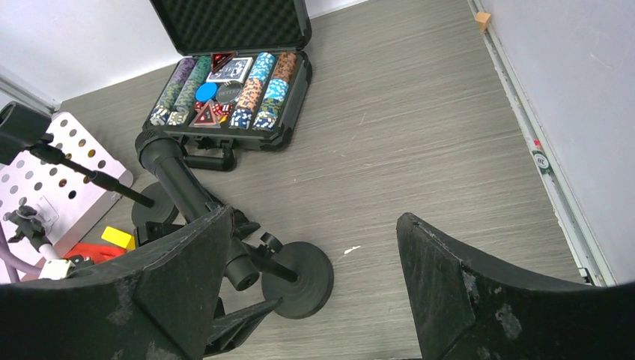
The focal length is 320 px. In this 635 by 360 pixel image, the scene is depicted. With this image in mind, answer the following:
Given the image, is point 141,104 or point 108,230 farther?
point 141,104

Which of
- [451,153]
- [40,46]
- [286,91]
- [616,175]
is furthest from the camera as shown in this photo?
[40,46]

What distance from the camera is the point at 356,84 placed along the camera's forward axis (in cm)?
62.9

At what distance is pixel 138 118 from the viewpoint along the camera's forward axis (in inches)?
31.32

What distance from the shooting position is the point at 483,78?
0.55m

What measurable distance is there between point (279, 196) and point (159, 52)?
56.3 cm

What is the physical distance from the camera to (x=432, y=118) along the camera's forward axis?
548 mm

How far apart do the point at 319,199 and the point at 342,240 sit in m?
0.08

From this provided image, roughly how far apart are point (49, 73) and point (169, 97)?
468mm

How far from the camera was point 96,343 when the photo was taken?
6.2cm

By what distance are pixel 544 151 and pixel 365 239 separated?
0.32 meters

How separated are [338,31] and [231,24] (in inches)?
8.93

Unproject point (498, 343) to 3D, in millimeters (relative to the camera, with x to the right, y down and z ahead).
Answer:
(37, 34, 67)

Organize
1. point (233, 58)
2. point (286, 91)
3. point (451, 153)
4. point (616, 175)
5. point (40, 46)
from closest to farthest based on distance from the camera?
point (616, 175), point (451, 153), point (286, 91), point (233, 58), point (40, 46)

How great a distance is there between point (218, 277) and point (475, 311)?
0.10m

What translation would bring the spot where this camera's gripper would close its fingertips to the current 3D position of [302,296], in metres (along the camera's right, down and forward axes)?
(-0.022, 0.152, 0.323)

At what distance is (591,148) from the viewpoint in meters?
0.41

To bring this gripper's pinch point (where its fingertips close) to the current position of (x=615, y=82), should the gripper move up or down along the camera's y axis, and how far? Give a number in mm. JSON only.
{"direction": "up", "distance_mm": 123}

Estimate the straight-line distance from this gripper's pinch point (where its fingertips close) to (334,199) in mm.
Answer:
392

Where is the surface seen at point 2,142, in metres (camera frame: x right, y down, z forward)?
(-0.399, -0.048, 0.404)

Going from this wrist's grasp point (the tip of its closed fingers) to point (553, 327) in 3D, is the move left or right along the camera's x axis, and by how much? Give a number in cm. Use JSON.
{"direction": "right", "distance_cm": 4.2}

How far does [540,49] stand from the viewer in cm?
48.1

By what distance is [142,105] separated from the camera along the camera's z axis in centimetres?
81.3

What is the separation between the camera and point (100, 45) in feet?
2.64

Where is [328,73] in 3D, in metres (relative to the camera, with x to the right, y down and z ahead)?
(0.018, -0.221, 0.663)

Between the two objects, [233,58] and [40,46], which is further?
[40,46]

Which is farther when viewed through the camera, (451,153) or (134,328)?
(451,153)
